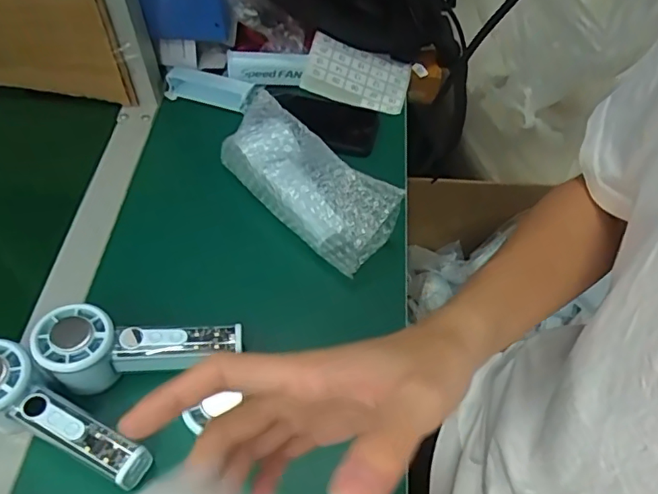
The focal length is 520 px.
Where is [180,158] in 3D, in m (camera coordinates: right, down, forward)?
(-0.169, -0.099, 0.619)

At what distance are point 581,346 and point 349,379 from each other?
183 mm

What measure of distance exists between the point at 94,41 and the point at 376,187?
34.7 cm

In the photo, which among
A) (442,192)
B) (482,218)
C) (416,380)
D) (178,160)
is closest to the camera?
(416,380)

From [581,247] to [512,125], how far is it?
88.7 cm

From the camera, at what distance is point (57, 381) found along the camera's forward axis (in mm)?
408

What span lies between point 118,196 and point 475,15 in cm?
64.2

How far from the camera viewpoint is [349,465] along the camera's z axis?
181 millimetres

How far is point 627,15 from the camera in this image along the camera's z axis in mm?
749

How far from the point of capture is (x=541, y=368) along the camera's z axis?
1.443 ft

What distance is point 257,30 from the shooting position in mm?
637

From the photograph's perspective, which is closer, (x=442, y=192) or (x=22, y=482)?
(x=22, y=482)

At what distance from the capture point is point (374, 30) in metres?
0.662

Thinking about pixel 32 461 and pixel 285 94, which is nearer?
pixel 32 461

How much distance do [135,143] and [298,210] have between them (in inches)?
9.08

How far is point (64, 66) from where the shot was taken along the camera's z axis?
2.011 feet

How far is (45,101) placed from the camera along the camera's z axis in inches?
25.80

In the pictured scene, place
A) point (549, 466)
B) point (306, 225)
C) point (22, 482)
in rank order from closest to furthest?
1. point (549, 466)
2. point (22, 482)
3. point (306, 225)

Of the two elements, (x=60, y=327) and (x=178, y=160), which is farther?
(x=178, y=160)

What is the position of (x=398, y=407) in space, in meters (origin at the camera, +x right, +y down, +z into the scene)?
(0.028, 0.064, 0.200)

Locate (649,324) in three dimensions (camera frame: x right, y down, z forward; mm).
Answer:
(166, 40, 258)

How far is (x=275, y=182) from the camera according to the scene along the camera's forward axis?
50.8cm

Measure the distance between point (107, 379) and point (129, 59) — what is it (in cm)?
35.8
